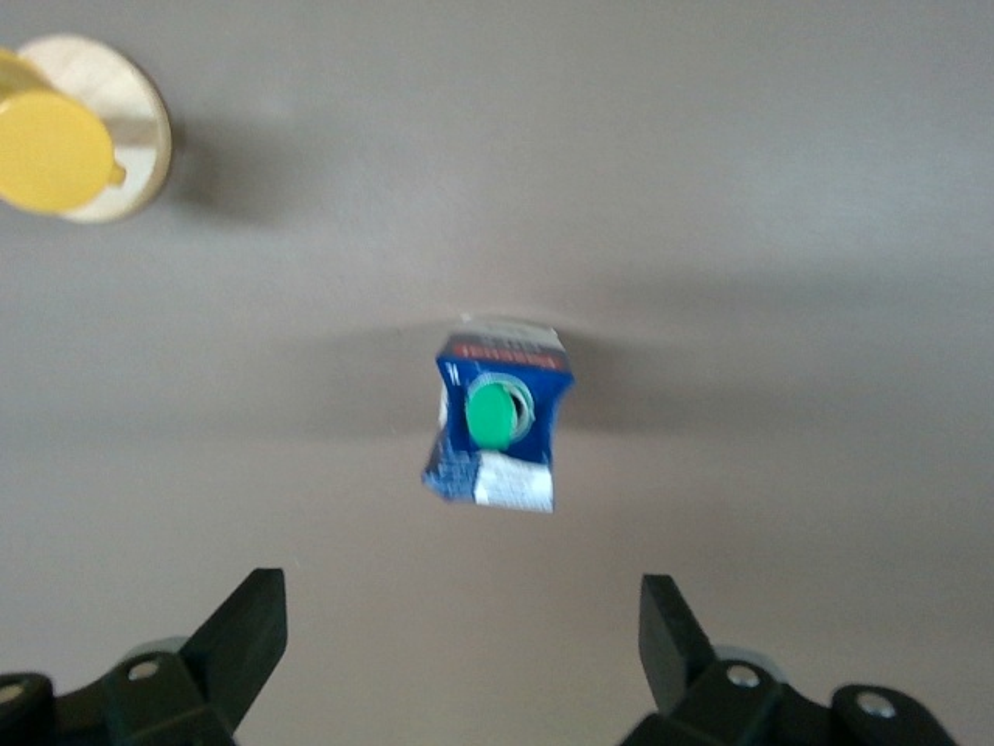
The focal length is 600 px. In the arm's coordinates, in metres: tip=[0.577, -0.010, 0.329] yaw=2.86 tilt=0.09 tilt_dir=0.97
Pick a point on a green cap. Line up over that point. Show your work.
Green cap: at (491, 412)
Going straight down, the gripper lands at: (488, 457)
Offset right in the picture ≈ 0.002 m
Offset up in the picture ≈ 0.023 m
Picture right, in the arm's axes = (cos(yaw), sin(yaw)) = (cos(2.86), sin(2.86)) = (-0.961, 0.278)
Picture up, in the arm's axes = (-sin(yaw), cos(yaw)) = (-0.278, -0.961)
Move = offset right · picture right + offset up · picture up = 0.002 · (-0.961, 0.278) + 0.023 · (-0.278, -0.961) = (-0.008, -0.022) m
Goal = tip + move = (0.577, -0.010) + (-0.008, -0.022) = (0.569, -0.032) m
Distance to move = √((-0.008)² + (-0.022)²) = 0.023 m
Lined up before the move (within 0.02 m)? 0.023 ≥ 0.02, so no
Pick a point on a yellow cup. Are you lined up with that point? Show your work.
Yellow cup: at (56, 146)
Going straight down, the gripper lands at: (488, 457)
Offset right in the picture ≈ -0.236 m
Offset up in the picture ≈ 0.164 m
Picture right, in the arm's axes = (cos(yaw), sin(yaw)) = (cos(2.86), sin(2.86)) = (-0.961, 0.278)
Picture up, in the arm's axes = (-sin(yaw), cos(yaw)) = (-0.278, -0.961)
Move = offset right · picture right + offset up · picture up = -0.236 · (-0.961, 0.278) + 0.164 · (-0.278, -0.961) = (0.181, -0.223) m
Goal = tip + move = (0.577, -0.010) + (0.181, -0.223) = (0.758, -0.233) m
Distance to move = √(0.181² + (-0.223)²) = 0.287 m
Lined up (within 0.02 m)? 0.287 ≥ 0.02, so no
